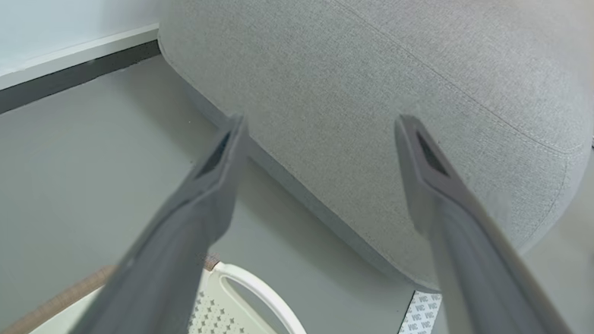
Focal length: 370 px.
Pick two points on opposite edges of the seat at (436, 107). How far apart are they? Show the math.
Actual size ≈ 54.8 cm
Endpoints: (160, 28), (591, 151)
Size in pixels = √((591 − 160)² + (151 − 28)²) = 448 px
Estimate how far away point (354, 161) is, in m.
0.41
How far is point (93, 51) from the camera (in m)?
0.57
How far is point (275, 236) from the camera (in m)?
0.53
